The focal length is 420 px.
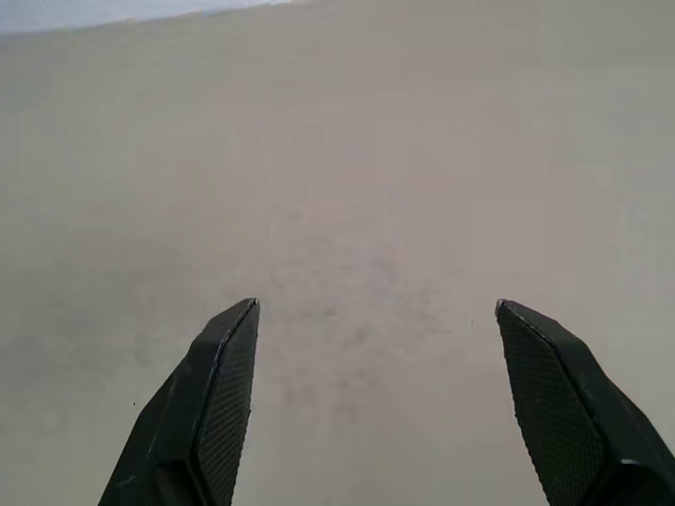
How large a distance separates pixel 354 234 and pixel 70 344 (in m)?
0.170

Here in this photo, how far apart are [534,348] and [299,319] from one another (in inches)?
5.74

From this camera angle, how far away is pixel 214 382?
2.86 inches

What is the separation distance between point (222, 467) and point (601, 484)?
62mm

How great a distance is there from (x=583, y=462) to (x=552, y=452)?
0.011m

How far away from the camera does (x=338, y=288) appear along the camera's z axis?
22.5 cm

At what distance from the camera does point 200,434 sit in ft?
0.212

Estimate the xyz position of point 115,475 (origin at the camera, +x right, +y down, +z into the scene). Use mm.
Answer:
(-32, 34, 60)

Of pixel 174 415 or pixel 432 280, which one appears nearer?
pixel 174 415

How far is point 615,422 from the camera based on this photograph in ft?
0.213

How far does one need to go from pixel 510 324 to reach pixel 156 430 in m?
0.077

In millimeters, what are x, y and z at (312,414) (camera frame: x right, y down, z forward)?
(-9, 70, 175)

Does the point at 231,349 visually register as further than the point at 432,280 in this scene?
No

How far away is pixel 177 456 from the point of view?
0.200 feet

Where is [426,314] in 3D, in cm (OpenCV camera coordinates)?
(4.6, 3.2, 20.2)

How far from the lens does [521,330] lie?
0.298 ft

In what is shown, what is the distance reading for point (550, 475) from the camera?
7.7 cm

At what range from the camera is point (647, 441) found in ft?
0.203

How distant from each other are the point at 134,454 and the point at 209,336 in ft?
0.085

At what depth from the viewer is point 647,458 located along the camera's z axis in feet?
0.198

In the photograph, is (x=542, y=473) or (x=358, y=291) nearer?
(x=542, y=473)
